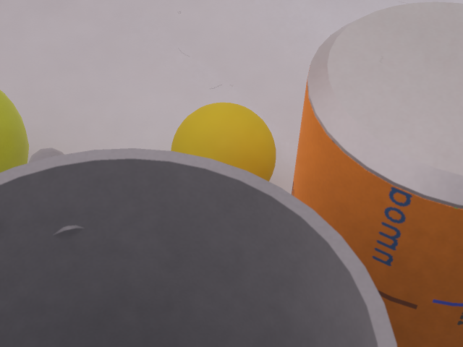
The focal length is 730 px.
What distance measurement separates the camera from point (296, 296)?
0.146m

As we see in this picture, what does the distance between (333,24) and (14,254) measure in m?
0.269

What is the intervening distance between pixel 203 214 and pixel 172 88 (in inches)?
7.64

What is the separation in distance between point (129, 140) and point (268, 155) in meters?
0.073

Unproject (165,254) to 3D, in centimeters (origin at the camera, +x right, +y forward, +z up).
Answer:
(-1.5, 16.1, -1.8)

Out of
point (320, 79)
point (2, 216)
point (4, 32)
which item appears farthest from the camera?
point (4, 32)

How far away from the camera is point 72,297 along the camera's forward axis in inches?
6.56

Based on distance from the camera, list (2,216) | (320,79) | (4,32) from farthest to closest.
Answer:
(4,32) > (320,79) > (2,216)

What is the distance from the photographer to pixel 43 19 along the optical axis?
14.70 inches

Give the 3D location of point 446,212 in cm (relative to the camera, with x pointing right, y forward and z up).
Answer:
(4.2, 14.3, -0.8)

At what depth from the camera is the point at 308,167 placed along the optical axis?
6.68 inches

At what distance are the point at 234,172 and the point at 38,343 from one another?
69 millimetres

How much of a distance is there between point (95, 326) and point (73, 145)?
14.1cm

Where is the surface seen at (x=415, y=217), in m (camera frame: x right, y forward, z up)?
(0.037, 0.147, -0.009)

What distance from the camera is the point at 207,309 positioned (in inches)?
6.74

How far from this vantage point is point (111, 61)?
34.9 centimetres

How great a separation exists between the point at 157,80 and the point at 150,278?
0.186 m

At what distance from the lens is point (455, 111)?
0.155 metres

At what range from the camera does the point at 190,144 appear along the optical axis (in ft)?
0.851

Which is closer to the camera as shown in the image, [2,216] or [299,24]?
[2,216]

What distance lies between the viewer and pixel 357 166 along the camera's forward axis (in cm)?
15.0

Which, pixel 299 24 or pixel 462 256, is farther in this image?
pixel 299 24

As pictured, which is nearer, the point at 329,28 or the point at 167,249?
the point at 167,249
